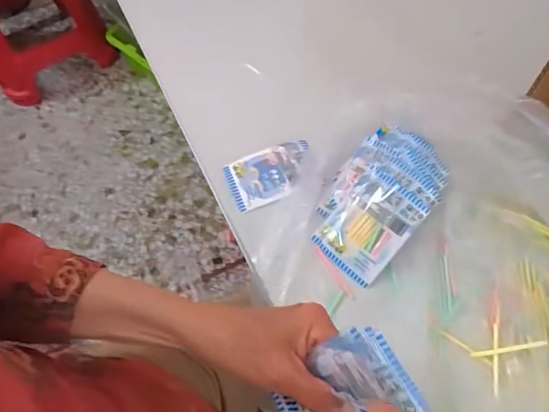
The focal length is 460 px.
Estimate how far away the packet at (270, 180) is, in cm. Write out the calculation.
Edges: (226, 181), (308, 147)
Actual span ~ 10.2 cm
Span in the image = sqrt((308 - 226)**2 + (181 - 147)**2) = 89 px
Distance from the camera = focal length * actual span / span in the image = 460 * 10.2 / 89 = 52.7 cm
